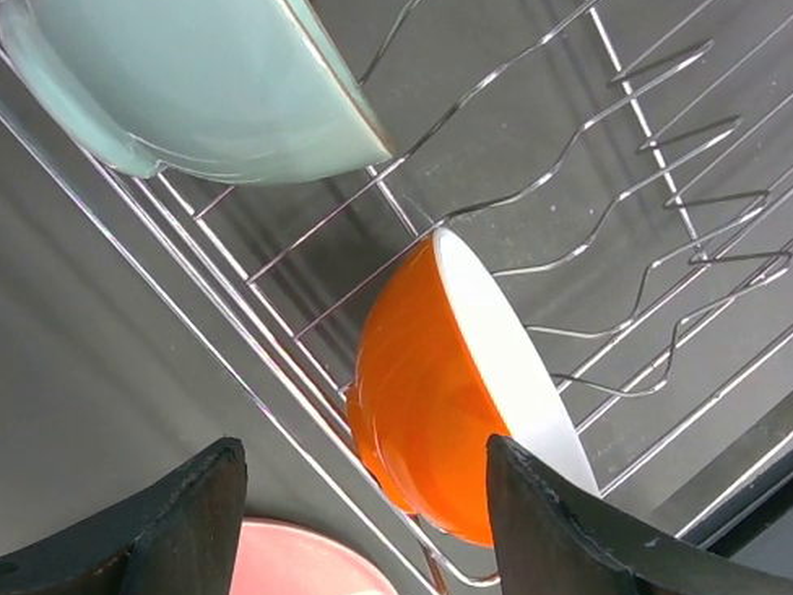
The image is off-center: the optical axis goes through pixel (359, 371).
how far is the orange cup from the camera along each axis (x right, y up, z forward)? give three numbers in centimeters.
(2.4, -0.7, 18.6)
